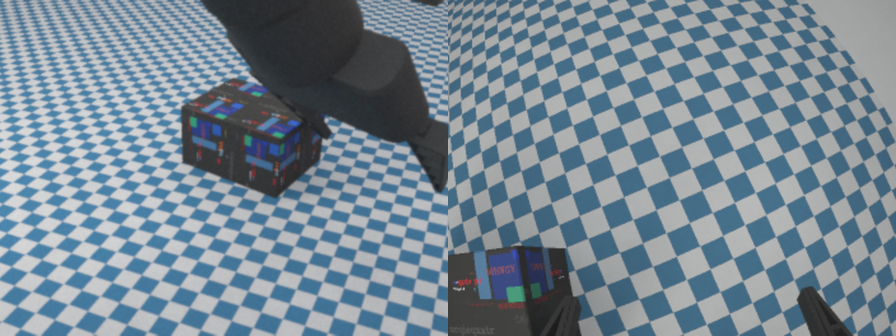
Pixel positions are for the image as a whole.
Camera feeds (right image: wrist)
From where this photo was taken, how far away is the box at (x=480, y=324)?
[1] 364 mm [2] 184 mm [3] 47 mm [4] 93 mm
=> 4
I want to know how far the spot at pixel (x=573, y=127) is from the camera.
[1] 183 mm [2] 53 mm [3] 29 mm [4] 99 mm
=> 1
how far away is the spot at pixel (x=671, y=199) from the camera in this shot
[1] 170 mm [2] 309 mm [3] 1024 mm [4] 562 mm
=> 1
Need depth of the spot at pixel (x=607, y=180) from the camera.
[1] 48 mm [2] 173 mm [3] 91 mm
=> 2
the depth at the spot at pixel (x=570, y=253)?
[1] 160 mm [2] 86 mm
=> 1
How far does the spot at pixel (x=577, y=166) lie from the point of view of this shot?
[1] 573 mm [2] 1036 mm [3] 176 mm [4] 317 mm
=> 3
